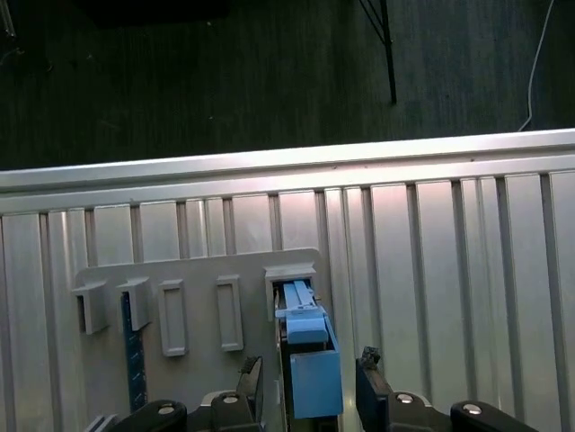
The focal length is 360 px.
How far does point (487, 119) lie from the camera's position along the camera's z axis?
113.9 centimetres

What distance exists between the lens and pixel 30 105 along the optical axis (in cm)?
111.6

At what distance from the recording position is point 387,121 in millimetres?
1127

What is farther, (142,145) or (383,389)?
(142,145)

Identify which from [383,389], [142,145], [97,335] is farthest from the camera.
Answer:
[142,145]

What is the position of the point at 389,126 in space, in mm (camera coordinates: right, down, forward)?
(327, -300, 1127)

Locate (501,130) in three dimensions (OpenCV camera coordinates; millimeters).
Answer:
(697, -291, 1140)

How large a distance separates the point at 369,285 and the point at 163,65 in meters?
1.08

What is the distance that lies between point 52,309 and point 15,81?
1.17 metres

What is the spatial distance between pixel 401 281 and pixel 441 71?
1067 mm

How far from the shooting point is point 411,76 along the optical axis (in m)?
1.13

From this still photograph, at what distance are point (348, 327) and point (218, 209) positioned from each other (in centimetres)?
14.8

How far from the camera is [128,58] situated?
1.12 meters

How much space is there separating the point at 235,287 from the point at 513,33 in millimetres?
1344

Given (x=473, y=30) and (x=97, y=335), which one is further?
(x=473, y=30)

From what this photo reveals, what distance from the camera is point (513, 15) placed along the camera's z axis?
1153 millimetres

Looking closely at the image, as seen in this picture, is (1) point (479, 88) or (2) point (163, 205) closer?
(2) point (163, 205)

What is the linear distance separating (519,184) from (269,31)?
103.2 centimetres

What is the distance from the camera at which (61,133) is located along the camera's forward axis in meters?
1.11

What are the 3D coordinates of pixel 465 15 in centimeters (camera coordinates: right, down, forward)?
(58.5, -66.8, 114.7)

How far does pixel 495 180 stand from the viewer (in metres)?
0.31

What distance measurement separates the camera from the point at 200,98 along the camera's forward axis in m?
1.12

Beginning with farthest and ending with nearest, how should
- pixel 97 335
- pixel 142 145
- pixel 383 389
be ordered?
pixel 142 145 → pixel 97 335 → pixel 383 389
